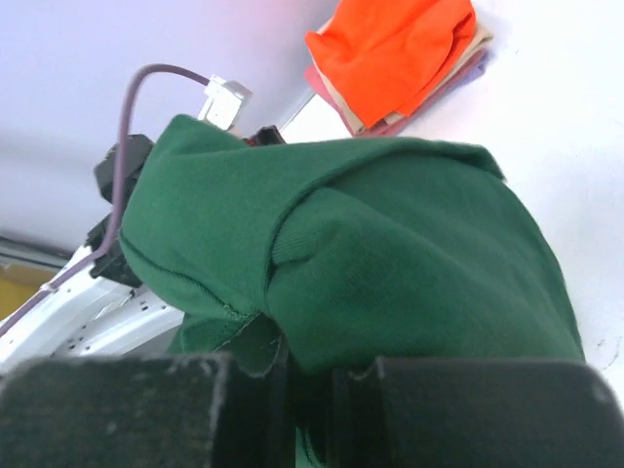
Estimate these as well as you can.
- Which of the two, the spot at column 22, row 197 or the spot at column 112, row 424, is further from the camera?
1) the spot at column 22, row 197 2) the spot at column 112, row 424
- 1)
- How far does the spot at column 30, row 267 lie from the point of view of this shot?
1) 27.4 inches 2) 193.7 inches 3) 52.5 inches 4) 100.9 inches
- 1)
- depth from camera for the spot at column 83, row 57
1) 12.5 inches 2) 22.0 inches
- 2)
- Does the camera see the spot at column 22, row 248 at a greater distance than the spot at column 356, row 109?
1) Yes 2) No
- 1)
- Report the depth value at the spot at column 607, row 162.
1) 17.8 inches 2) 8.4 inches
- 1)
